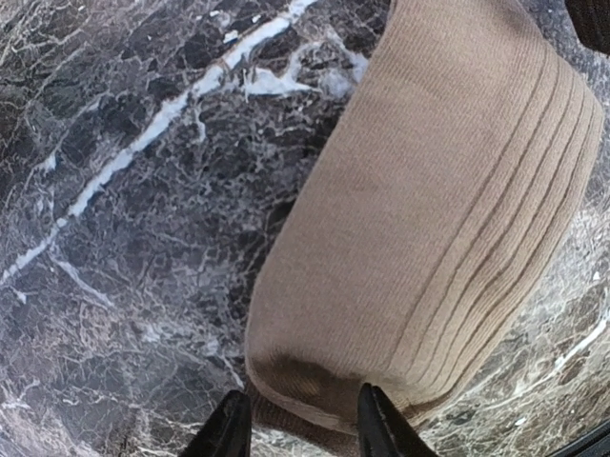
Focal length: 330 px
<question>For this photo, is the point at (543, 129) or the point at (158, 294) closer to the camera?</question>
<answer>the point at (543, 129)</answer>
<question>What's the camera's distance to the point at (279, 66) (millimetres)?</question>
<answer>~93 mm</answer>
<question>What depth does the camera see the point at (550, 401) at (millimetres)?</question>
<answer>~102 mm</answer>
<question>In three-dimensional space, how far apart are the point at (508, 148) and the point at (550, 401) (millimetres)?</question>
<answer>~114 mm</answer>
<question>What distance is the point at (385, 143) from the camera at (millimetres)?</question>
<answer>~88 mm</answer>
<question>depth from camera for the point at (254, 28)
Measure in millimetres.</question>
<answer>~91 mm</answer>
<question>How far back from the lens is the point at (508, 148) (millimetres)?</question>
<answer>~84 mm</answer>
